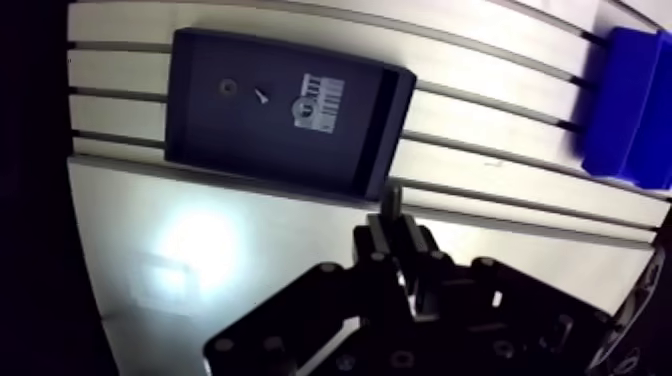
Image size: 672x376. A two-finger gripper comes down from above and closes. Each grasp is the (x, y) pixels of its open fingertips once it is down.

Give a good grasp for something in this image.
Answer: [[269, 186], [273, 163]]

